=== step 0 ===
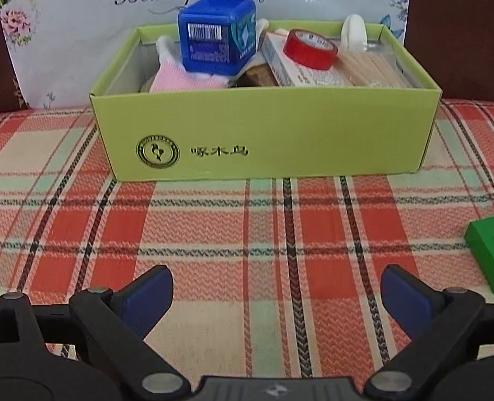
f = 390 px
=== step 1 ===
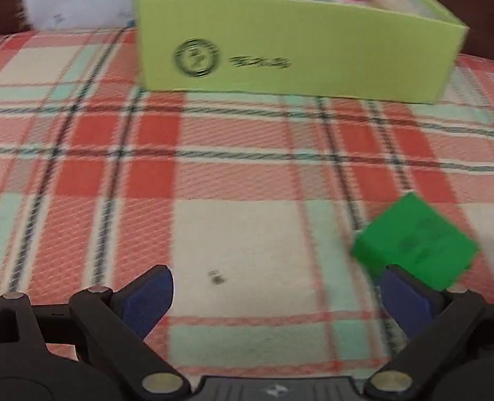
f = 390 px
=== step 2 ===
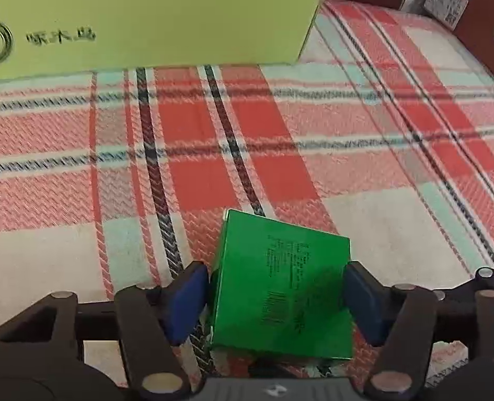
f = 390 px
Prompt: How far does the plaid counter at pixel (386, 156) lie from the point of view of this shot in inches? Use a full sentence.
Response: Along the camera's viewing axis, the plaid counter at pixel (386, 156) is 10.4 inches out.

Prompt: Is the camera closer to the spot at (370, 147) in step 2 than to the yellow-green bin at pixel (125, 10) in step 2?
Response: no

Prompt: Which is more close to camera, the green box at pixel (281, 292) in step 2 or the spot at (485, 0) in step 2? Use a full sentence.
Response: Between the spot at (485, 0) in step 2 and the green box at pixel (281, 292) in step 2, the nearer to the camera turns out to be the green box at pixel (281, 292) in step 2.

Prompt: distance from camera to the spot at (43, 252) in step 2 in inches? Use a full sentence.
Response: The spot at (43, 252) in step 2 appears at a camera distance of 6.6 inches.

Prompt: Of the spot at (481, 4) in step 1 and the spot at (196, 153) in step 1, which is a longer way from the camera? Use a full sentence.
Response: Of the spot at (481, 4) in step 1 and the spot at (196, 153) in step 1, the one farther from the camera is the spot at (481, 4) in step 1.

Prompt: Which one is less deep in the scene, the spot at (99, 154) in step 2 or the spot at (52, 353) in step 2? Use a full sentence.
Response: When the spot at (99, 154) in step 2 and the spot at (52, 353) in step 2 are compared by distance to the camera, the closer is the spot at (52, 353) in step 2.

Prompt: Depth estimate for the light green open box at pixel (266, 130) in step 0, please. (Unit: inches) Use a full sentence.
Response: The light green open box at pixel (266, 130) in step 0 appears at a camera distance of 11.7 inches.

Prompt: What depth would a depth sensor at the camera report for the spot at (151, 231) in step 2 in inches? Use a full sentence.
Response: The z-distance from the camera to the spot at (151, 231) in step 2 is 7.4 inches.

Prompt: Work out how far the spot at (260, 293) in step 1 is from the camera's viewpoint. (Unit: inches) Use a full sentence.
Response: Measured from the camera, the spot at (260, 293) in step 1 is 8.0 inches away.

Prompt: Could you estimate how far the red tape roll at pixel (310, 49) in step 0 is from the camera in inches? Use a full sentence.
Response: Along the camera's viewing axis, the red tape roll at pixel (310, 49) in step 0 is 12.2 inches out.

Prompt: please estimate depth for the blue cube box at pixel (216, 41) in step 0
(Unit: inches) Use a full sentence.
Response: The blue cube box at pixel (216, 41) in step 0 has a depth from the camera of 11.8 inches.

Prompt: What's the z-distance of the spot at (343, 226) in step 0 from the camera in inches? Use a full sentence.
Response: The spot at (343, 226) in step 0 is at a depth of 11.6 inches.

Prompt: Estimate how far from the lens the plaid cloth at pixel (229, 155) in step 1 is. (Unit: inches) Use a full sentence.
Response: The camera depth at the plaid cloth at pixel (229, 155) in step 1 is 10.6 inches.

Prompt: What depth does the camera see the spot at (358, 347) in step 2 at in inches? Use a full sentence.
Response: From the lens, the spot at (358, 347) in step 2 is about 6.6 inches away.

